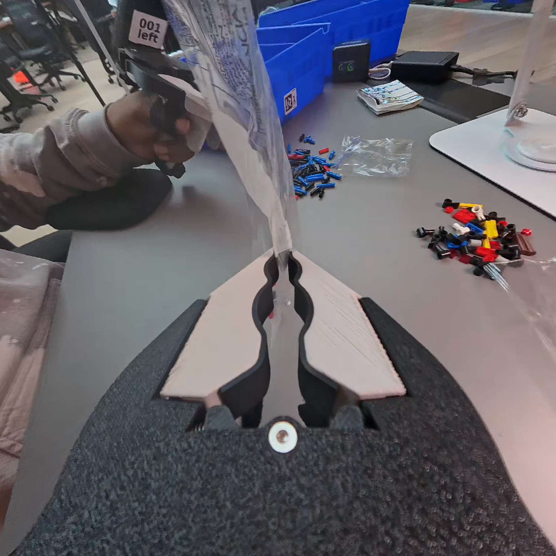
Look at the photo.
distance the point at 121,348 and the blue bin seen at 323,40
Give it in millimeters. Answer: 580
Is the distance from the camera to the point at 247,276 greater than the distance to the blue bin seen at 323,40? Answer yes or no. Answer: no
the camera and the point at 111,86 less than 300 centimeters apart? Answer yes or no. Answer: no
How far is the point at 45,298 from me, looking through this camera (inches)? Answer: 11.4
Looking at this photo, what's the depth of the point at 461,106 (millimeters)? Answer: 390
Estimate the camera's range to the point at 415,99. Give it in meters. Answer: 0.410
